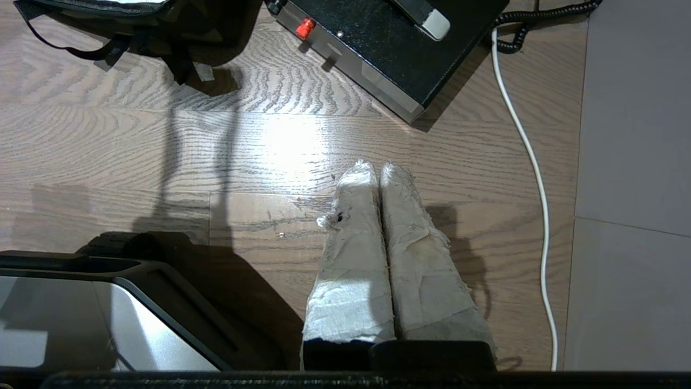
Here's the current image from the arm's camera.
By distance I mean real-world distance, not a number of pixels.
Prompt: Estimate the distance that separates the spot at pixel 638,207 and the spot at pixel 305,79.
Response: Approximately 50.5 centimeters.

Prompt: How far into the scene is the spot at pixel 259,267, counting from the camera?
Response: Approximately 58.2 centimeters.

Prompt: Taking 43 centimeters as the threshold, is the spot at pixel 202,227 beyond it from the camera? Answer yes or no.
Response: Yes.

Prompt: distance camera the spot at pixel 279,280
Response: Approximately 58.2 centimeters.

Prompt: I'm trying to tell which is farther from the camera, the spot at pixel 305,79 or the spot at pixel 638,207.
Response: The spot at pixel 305,79.

